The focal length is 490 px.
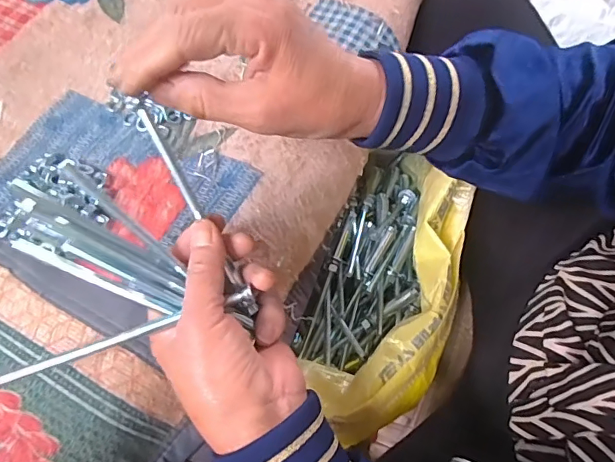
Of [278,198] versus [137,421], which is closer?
[137,421]

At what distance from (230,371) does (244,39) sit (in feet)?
0.522

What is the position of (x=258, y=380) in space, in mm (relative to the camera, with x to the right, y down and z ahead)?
(-25, 76, 242)

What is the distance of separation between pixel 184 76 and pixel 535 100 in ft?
0.640

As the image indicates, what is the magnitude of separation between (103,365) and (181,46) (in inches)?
7.45

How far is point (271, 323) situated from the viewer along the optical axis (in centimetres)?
27.6

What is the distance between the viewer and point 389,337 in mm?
352

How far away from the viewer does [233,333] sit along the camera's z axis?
24.5cm

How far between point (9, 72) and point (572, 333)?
1.588 ft

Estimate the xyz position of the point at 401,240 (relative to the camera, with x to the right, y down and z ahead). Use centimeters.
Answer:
(9.2, 1.0, 47.7)

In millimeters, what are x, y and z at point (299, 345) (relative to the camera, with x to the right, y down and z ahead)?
(-7, 106, 443)

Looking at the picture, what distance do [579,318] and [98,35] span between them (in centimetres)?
45.5

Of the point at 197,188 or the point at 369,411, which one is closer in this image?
the point at 369,411

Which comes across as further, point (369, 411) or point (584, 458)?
point (369, 411)

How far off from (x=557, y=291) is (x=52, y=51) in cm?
45.9

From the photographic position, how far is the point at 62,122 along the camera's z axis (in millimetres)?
397

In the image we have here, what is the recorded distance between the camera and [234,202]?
1.139 feet

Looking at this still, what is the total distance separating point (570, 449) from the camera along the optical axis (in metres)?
0.255

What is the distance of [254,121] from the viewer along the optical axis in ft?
0.827

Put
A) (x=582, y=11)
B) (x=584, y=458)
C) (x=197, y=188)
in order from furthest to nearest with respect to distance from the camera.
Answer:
(x=582, y=11) → (x=197, y=188) → (x=584, y=458)

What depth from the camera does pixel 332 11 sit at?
0.437 meters

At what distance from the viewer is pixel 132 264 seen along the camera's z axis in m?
0.262

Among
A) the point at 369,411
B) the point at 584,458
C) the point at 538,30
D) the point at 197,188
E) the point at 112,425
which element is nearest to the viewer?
the point at 584,458
